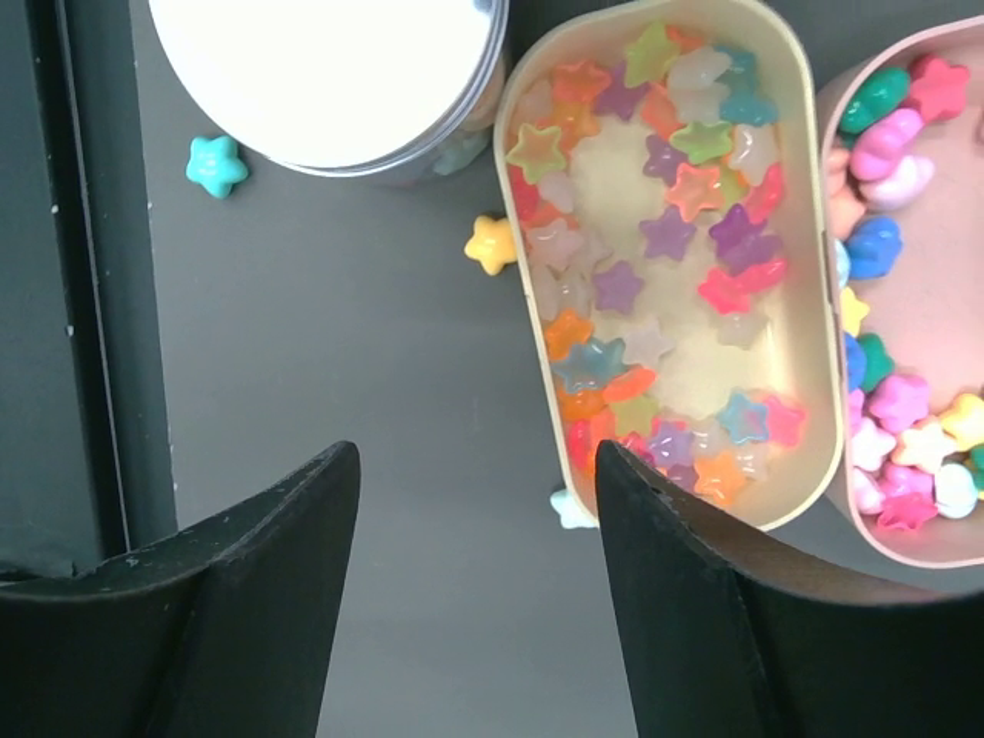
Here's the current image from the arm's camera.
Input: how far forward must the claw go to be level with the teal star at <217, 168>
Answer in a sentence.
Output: Looking down the gripper's axis, the fingertips are behind the teal star at <217, 168> by 136 millimeters.
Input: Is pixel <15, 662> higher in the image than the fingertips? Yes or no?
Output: No.
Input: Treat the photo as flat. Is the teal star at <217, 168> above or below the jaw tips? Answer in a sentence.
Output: In the photo, the teal star at <217, 168> is above the jaw tips.
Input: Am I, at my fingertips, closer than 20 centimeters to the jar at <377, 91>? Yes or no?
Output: Yes.
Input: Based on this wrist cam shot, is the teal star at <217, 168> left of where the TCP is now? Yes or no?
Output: Yes.
